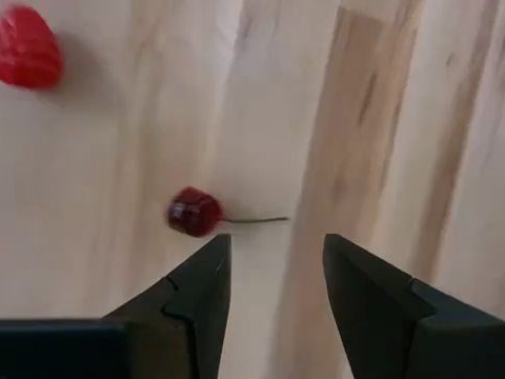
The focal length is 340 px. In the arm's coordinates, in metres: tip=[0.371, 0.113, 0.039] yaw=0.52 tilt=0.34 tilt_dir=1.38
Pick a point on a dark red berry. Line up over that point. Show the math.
Dark red berry: at (195, 210)
Going straight down, the gripper lands at: (251, 225)
Offset right in the picture ≈ -0.027 m
Offset up in the picture ≈ 0.010 m
Picture right, in the arm's axes = (cos(yaw), sin(yaw)) = (cos(0.52), sin(0.52)) = (0.868, 0.497)
Picture up, in the arm's axes = (-sin(yaw), cos(yaw)) = (-0.497, 0.868)
Move = offset right * picture right + offset up * picture up = -0.027 * (0.868, 0.497) + 0.010 * (-0.497, 0.868) = (-0.028, -0.005) m
Goal = tip + move = (0.371, 0.113) + (-0.028, -0.005) = (0.343, 0.108) m
Length of the move = sqrt((-0.028)^2 + (-0.005)^2) = 0.028 m
Lined up to begin with (within 0.02 m)? 0.028 >= 0.02, so no
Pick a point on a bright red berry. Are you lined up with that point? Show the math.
Bright red berry: at (24, 53)
Going straight down, the gripper lands at: (251, 225)
Offset right in the picture ≈ -0.083 m
Offset up in the picture ≈ 0.065 m
Picture right, in the arm's axes = (cos(yaw), sin(yaw)) = (cos(0.52), sin(0.52)) = (0.868, 0.497)
Picture up, in the arm's axes = (-sin(yaw), cos(yaw)) = (-0.497, 0.868)
Move = offset right * picture right + offset up * picture up = -0.083 * (0.868, 0.497) + 0.065 * (-0.497, 0.868) = (-0.104, 0.015) m
Goal = tip + move = (0.371, 0.113) + (-0.104, 0.015) = (0.267, 0.128) m
Length of the move = sqrt((-0.104)^2 + 0.015^2) = 0.105 m
Lined up (within 0.02 m)? 0.105 >= 0.02, so no
